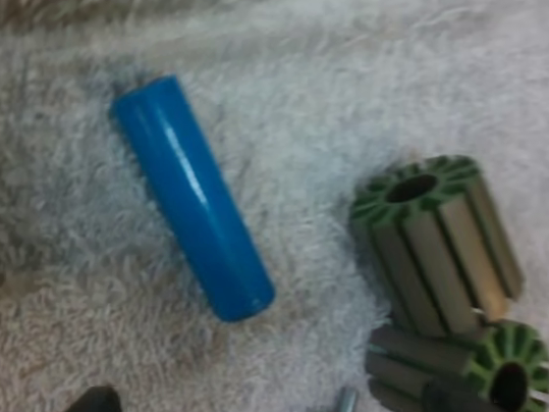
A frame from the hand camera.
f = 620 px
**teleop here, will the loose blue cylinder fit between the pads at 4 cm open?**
Yes

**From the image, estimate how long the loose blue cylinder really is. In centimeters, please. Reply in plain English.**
That's around 6.4 cm.

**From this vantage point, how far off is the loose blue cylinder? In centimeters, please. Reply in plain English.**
15.5 cm.

